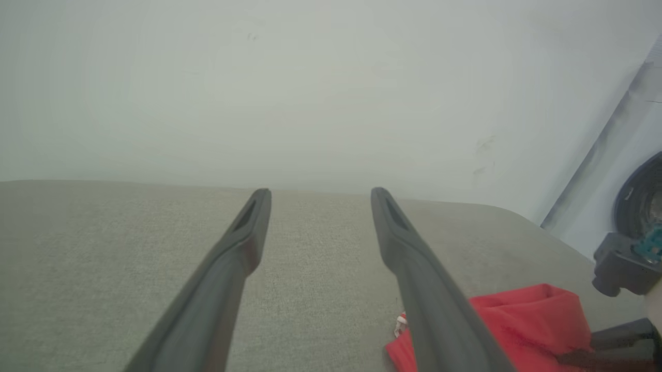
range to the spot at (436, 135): 29.2 inches
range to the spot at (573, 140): 35.3 inches
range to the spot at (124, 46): 18.6 inches
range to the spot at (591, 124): 34.7 inches
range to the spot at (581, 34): 27.7 inches
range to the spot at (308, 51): 22.0 inches
